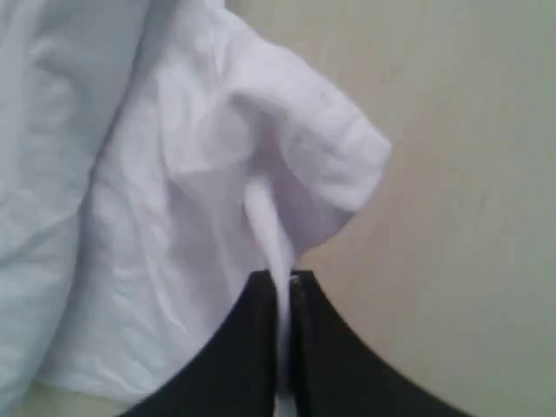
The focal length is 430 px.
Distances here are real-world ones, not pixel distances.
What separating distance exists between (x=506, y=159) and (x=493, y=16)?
0.045 meters

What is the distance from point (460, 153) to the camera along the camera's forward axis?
0.144m

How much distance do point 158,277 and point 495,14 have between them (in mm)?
139

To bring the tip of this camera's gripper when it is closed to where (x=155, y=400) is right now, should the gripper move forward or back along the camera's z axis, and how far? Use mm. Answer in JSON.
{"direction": "back", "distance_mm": 56}

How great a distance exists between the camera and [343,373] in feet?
0.228

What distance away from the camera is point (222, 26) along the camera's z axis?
0.136m

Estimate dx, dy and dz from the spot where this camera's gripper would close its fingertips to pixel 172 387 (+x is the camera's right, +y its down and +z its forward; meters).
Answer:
(-0.018, -0.001, -0.053)

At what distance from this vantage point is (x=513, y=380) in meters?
0.170

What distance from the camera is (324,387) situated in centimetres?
6.5

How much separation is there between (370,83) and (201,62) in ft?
0.182

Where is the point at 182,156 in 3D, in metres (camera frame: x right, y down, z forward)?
(-0.031, -0.011, 0.142)

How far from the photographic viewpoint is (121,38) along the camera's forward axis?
0.454ft

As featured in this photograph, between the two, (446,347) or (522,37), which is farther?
(446,347)

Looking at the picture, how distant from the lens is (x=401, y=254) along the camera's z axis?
0.162m

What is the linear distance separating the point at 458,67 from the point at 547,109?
0.030 metres

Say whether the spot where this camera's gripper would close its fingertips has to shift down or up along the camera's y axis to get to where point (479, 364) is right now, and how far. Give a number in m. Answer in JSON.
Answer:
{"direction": "down", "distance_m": 0.038}

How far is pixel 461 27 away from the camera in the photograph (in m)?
0.128

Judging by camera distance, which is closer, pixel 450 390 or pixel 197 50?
pixel 197 50

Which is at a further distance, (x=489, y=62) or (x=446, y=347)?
(x=446, y=347)

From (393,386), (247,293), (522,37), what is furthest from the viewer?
(522,37)

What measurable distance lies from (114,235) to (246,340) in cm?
9.7

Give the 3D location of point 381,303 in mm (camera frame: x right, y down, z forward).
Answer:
(42, 45, 170)

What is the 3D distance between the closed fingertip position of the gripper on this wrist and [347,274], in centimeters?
5.6

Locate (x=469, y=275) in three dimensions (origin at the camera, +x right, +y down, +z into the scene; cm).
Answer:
(7.1, 3.2, 15.9)

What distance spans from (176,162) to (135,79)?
0.034m

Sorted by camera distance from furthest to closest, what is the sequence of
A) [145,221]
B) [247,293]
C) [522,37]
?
[145,221] > [522,37] > [247,293]

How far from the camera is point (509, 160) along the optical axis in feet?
0.463
